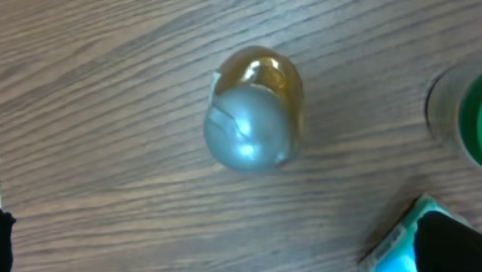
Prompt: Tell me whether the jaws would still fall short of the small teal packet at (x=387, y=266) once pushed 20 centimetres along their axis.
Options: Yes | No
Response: No

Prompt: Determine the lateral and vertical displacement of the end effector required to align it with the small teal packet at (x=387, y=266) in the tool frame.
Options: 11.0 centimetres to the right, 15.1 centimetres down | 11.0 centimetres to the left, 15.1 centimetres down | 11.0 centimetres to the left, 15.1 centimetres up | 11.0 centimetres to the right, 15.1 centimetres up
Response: 11.0 centimetres to the right, 15.1 centimetres down

